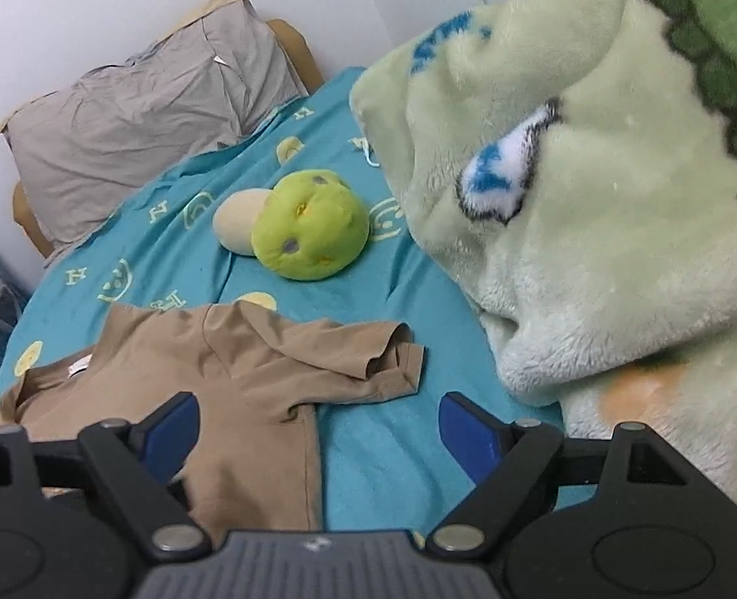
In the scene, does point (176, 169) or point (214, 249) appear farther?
point (176, 169)

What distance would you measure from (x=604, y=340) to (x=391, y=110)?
8.91 inches

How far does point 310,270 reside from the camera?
478 mm

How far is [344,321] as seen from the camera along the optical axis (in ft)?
1.412

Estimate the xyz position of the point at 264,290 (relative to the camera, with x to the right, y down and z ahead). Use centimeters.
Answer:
(-10.9, -0.9, 49.5)

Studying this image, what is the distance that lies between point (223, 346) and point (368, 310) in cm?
13.3

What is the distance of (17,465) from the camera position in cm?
6.4

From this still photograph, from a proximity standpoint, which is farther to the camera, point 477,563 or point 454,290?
point 454,290

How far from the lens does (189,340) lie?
0.413m

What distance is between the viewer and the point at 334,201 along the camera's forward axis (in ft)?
1.537

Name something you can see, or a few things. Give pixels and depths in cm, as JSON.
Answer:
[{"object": "blanket", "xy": [635, 157], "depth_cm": 17.4}]

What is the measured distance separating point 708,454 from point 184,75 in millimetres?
1044

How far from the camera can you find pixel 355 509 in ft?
0.917

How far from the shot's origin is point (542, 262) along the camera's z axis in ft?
0.647

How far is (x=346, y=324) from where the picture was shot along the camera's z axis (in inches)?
16.83

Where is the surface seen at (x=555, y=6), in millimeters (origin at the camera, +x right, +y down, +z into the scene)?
(112, -166, 225)

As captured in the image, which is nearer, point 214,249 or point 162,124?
point 214,249

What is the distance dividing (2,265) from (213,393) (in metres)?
1.150
